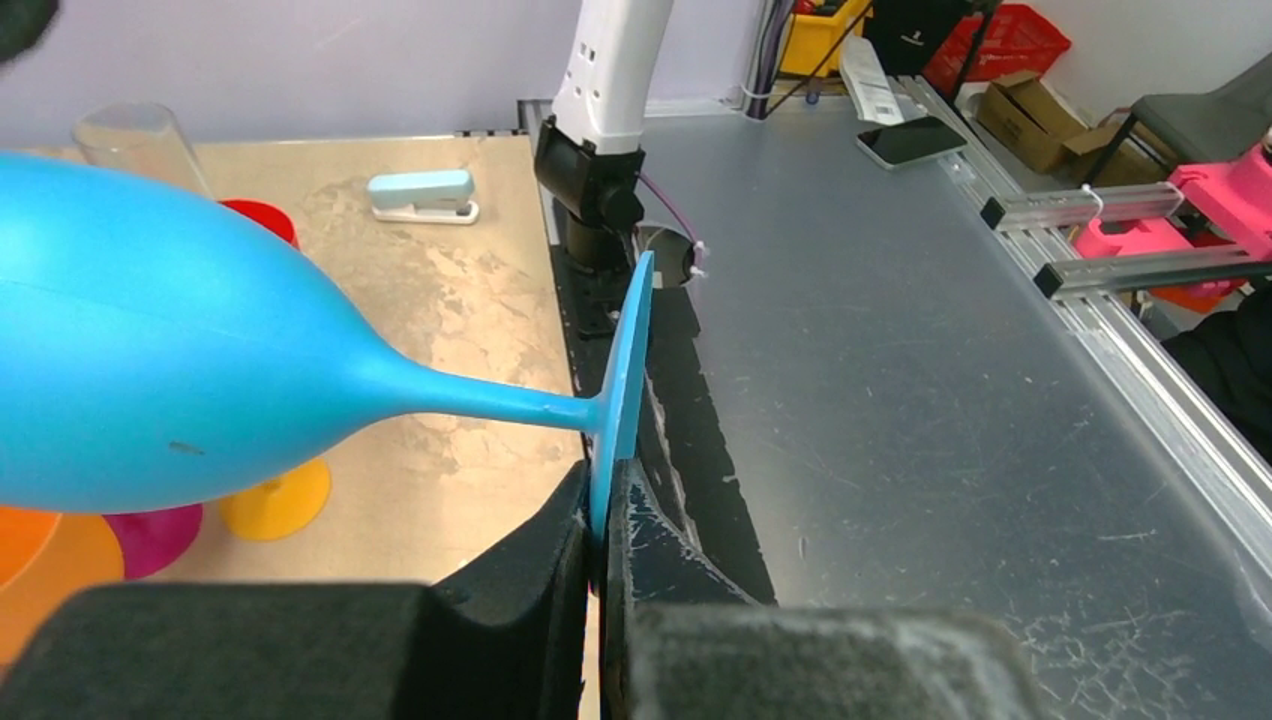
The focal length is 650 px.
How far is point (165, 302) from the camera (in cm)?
12.0
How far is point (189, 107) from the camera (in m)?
0.729
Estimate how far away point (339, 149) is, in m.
0.728
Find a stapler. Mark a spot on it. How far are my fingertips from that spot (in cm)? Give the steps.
Where the fingertips would meet: pixel (611, 475), depth ≈ 14.8 cm
Stapler: pixel (413, 195), depth ≈ 64.4 cm
Forward = object depth − fingertip depth = 64.4 − 14.8 = 49.6 cm
Right of the fingertips ≈ -22.5 cm
Down from the fingertips ≈ -19.6 cm
Distance = √(forward² + right² + down²) = √(49.6² + (-22.5)² + (-19.6)²) = 57.9 cm
